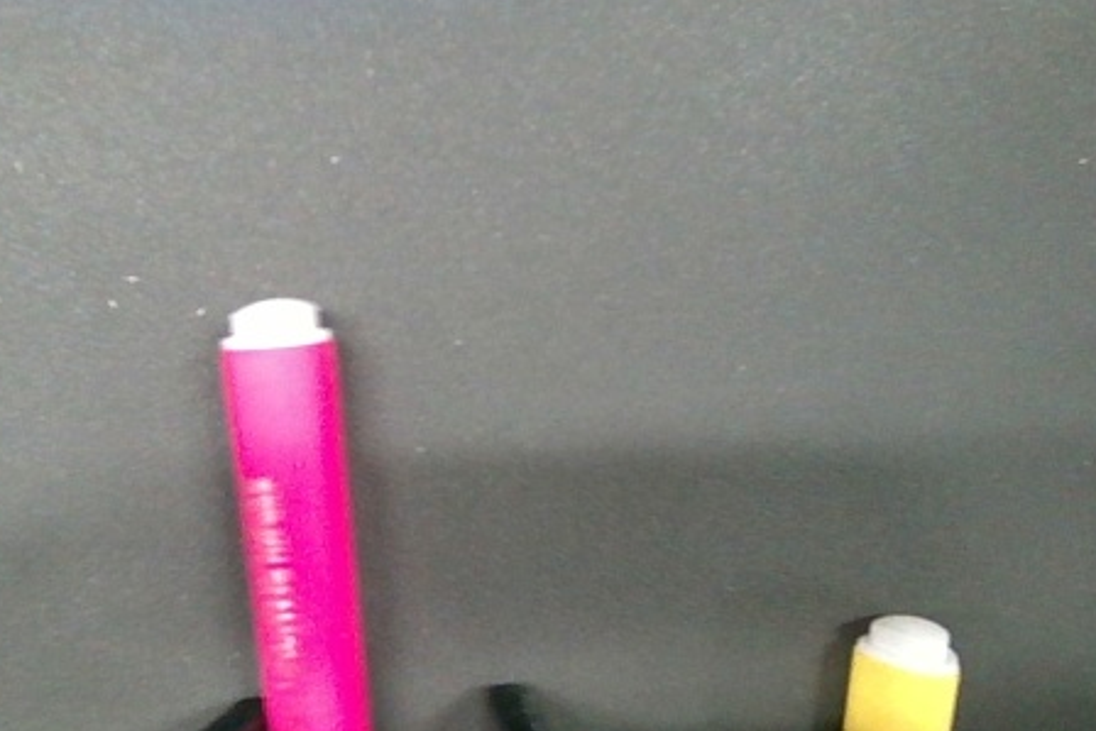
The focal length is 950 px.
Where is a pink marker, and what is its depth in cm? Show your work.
Pixel: (302, 583)
Endpoints: (259, 653), (366, 643)
Size in the image = sqrt((366 - 259)^2 + (653 - 643)^2) = 107 px
Actual size: about 1.5 cm
Distance from the camera = focal length * actual size / size in the image = 950 * 1.5 / 107 = 13.3 cm
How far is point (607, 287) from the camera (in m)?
0.150
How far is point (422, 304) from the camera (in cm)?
14.8
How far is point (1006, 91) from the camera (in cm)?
15.2
